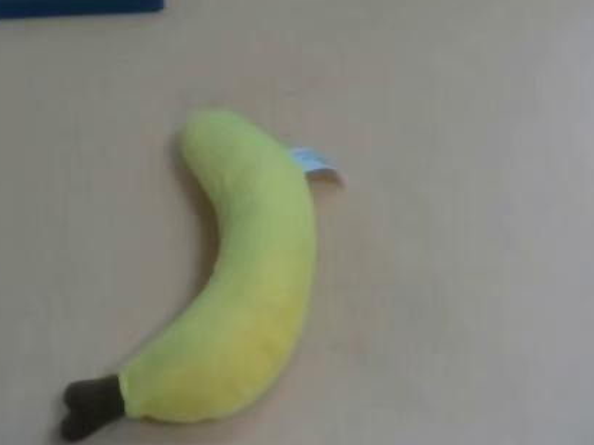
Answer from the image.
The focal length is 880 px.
**Question:** Is there a banana in this image? Return a boolean.
**Answer:** True

**Question:** Find the table. Give the pixel, then the depth in metres.
**Answer:** 534,109, 0.503 meters

**Question:** What distance separates the spot at pixel 468,308 from the camera, in metres?
**Answer:** 0.424 meters

